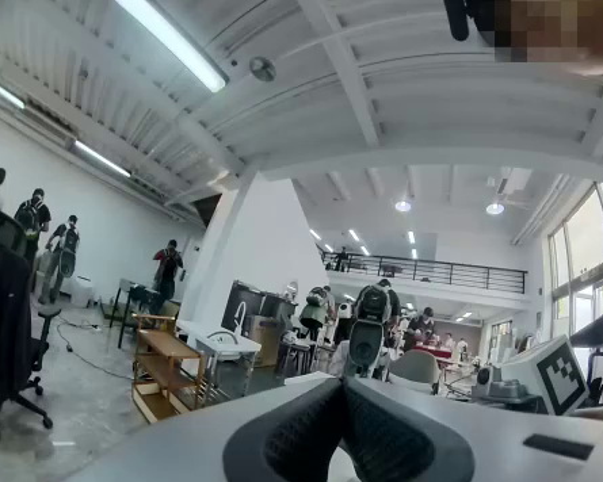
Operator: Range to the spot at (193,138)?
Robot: Around 8.0 ft
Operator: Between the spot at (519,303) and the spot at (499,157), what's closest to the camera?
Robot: The spot at (499,157)
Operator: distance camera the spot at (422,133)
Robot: Around 5.4 ft
